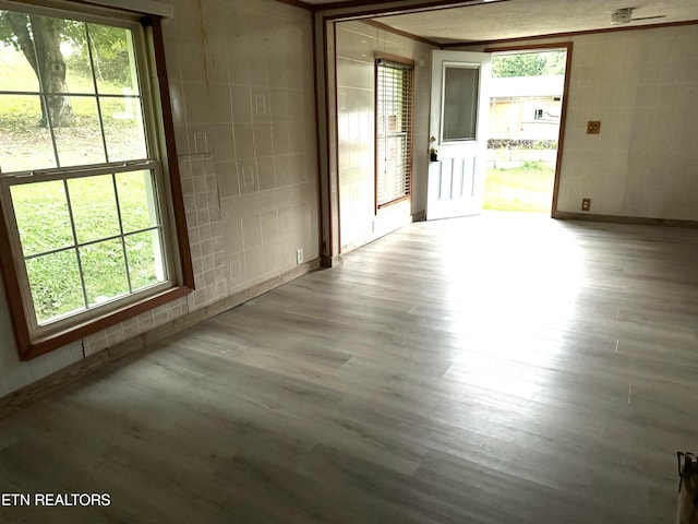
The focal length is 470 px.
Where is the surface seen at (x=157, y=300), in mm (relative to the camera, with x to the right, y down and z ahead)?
(-1209, 244, 2986)

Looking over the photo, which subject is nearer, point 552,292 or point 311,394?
point 311,394

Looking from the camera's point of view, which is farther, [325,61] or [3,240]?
[325,61]

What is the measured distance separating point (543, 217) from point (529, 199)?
231 centimetres

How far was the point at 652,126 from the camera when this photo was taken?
18.7 feet

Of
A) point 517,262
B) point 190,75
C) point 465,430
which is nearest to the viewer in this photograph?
point 465,430

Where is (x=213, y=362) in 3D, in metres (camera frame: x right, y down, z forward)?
(-0.79, 0.59, 2.76)

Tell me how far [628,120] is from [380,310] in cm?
450

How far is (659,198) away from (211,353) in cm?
572

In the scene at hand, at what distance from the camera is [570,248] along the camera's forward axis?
16.4ft

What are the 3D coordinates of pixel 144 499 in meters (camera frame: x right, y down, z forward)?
(-0.75, 0.88, 1.75)

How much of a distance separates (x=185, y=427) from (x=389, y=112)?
436cm

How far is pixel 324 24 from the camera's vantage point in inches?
158

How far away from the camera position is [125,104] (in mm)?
2748

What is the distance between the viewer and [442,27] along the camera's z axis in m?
5.26

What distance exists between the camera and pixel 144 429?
2.15 m

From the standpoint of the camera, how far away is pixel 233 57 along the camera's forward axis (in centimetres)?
331

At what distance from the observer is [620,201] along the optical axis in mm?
6074

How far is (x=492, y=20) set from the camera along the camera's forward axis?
15.8 ft

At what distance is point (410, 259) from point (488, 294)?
1113 millimetres

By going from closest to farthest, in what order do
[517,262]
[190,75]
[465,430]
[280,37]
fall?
[465,430] < [190,75] < [280,37] < [517,262]

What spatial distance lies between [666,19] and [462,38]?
2.22 metres

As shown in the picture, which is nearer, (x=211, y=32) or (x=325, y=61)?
(x=211, y=32)
